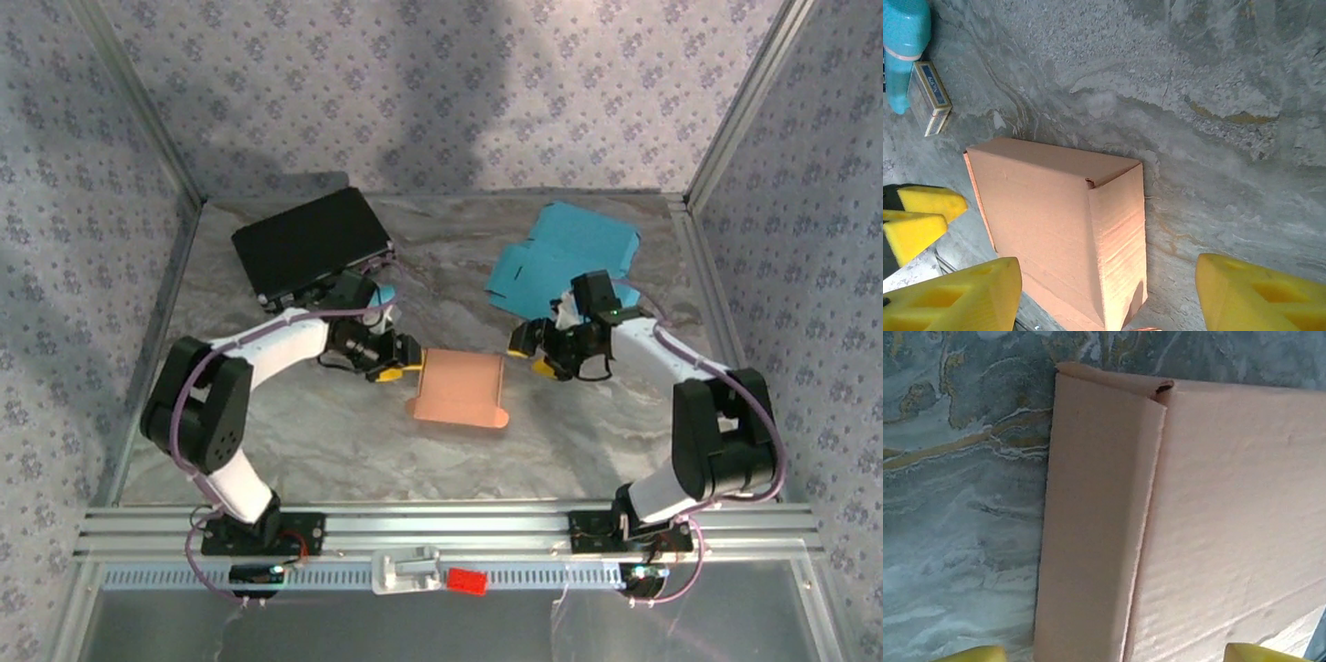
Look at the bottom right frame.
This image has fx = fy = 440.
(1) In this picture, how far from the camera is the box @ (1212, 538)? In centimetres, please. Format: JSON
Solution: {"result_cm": 12.7}
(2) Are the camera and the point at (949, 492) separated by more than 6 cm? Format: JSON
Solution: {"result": true}
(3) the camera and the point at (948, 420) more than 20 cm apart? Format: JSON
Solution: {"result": false}
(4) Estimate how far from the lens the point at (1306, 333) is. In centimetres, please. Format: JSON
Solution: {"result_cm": 20.0}
